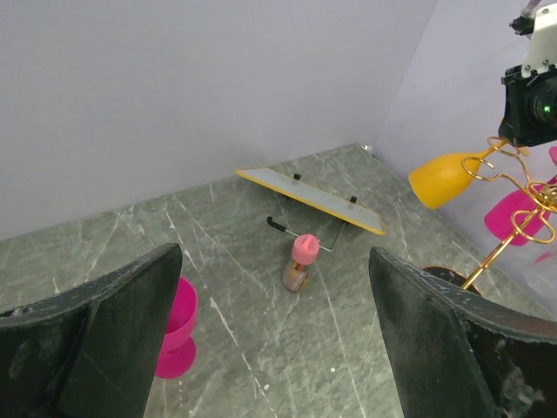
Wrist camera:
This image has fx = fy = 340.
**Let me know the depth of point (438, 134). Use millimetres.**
I'd say 843mm.

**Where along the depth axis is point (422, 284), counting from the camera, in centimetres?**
The camera is 10cm from point (422, 284).

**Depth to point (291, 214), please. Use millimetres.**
I'd say 769mm.

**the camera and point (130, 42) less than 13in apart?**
nope

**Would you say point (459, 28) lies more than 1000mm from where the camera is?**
nope

